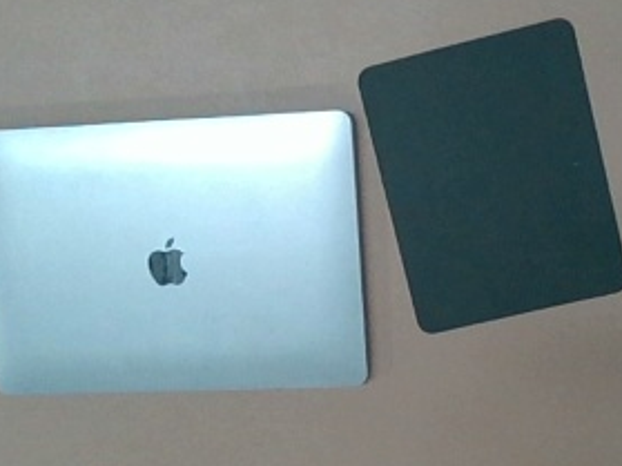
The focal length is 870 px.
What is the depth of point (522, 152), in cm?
64.7
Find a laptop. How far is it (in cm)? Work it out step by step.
Position in the image: (172, 255)
Endpoints: (159, 120), (174, 389)
Size in the image = sqrt((174 - 159)^2 + (389 - 120)^2) = 269 px
Actual size ≈ 21.1 cm
Depth = focal length * actual size / size in the image = 870 * 21.1 / 269 = 68.2 cm
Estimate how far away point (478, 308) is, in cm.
66.5
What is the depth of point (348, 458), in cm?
68.8
